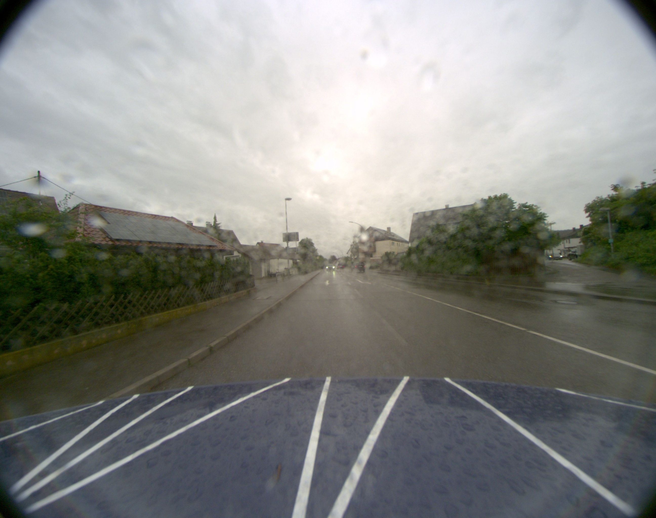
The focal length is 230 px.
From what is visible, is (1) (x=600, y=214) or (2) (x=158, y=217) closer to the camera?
(2) (x=158, y=217)

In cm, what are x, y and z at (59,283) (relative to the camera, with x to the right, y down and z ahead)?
(-478, 40, 408)

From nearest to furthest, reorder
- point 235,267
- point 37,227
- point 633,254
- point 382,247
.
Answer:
point 37,227
point 235,267
point 633,254
point 382,247

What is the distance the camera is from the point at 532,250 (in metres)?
14.7

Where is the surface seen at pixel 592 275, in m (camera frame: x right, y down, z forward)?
(14.92, 0.78, 13.05)

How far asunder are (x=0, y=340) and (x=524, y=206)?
21.6 m

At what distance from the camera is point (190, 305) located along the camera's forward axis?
6763mm

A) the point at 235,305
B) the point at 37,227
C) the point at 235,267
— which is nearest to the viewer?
the point at 37,227

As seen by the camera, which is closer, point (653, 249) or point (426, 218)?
point (653, 249)

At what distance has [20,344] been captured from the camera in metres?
3.34

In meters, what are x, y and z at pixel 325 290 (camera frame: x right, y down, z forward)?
(-0.24, 1.72, 13.51)

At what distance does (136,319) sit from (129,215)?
1178 centimetres

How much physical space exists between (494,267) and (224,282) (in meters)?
16.5

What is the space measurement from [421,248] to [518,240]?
31.2ft

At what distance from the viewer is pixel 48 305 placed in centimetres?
397

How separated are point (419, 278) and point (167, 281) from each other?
17986mm

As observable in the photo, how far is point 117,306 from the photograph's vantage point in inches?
187

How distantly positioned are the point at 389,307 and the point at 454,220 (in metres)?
27.4

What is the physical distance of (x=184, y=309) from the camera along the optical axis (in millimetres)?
6782

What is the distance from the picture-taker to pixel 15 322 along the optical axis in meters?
3.59

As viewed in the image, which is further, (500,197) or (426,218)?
(426,218)

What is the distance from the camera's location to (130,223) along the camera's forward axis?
1248cm

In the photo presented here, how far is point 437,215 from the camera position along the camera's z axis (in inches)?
1347
